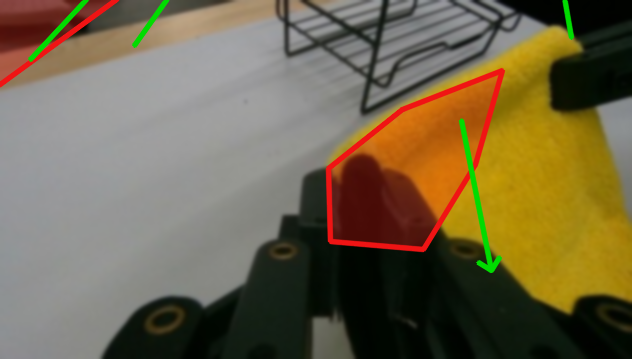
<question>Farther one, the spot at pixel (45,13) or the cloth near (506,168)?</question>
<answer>the spot at pixel (45,13)</answer>
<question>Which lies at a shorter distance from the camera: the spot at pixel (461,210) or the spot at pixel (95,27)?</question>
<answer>the spot at pixel (461,210)</answer>
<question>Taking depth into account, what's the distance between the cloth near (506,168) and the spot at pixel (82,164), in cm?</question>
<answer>24.9 cm</answer>
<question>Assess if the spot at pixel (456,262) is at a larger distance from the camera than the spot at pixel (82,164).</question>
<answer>no</answer>
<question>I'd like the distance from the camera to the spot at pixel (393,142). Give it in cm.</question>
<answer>10.3 cm</answer>
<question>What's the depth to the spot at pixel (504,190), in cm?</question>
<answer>13.1 cm</answer>
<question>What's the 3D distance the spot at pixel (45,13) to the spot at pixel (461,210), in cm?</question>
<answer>177.2 cm</answer>
